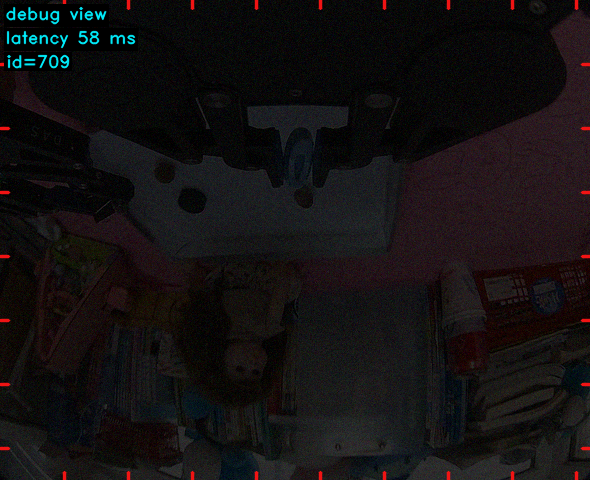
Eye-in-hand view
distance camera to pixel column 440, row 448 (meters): 0.331
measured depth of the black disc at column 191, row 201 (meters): 0.289
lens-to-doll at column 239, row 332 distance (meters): 0.396
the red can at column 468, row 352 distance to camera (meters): 0.308
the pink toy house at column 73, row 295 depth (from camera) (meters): 0.358
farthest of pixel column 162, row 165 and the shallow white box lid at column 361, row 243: shallow white box lid at column 361, row 243
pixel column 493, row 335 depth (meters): 0.355
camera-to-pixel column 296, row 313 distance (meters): 0.479
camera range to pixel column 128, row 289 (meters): 0.548
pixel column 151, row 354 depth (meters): 0.505
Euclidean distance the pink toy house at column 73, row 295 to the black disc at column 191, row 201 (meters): 0.311
